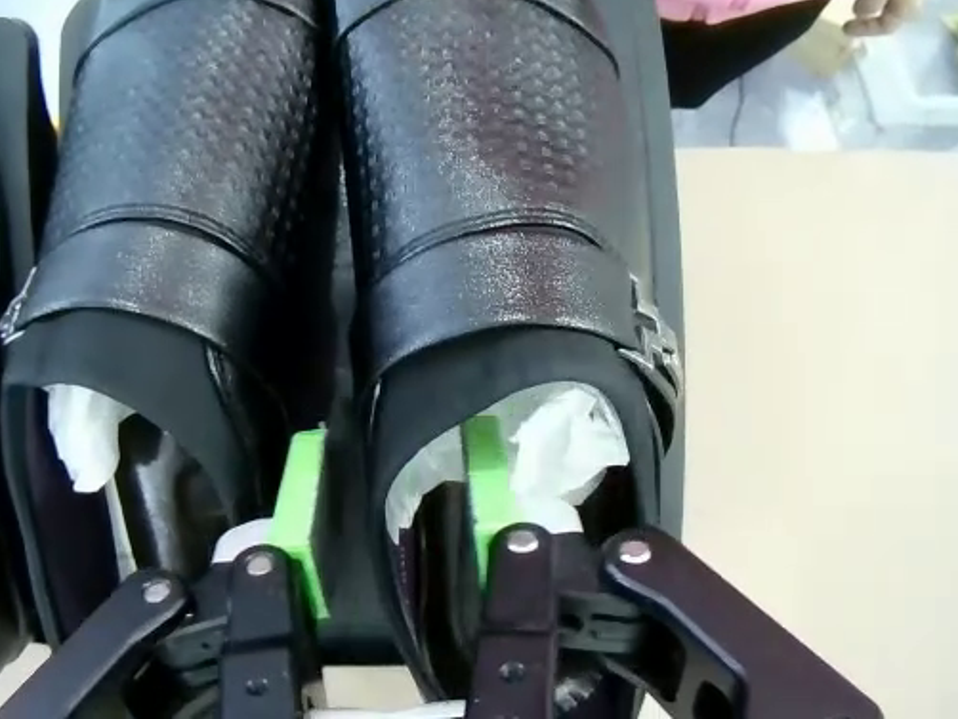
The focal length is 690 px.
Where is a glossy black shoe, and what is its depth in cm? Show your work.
Position in the image: (493, 138)
Edge pixels: (358, 275), (647, 248)
Apparent span = √((647 - 358)² + (275 - 248)²) = 290 px
Real span ≈ 6.4 cm
Depth = focal length × real span / apparent span = 690 × 6.4 / 290 = 15.2 cm
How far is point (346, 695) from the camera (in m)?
0.279
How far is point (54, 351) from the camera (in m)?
0.132
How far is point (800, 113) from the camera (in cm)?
129.4
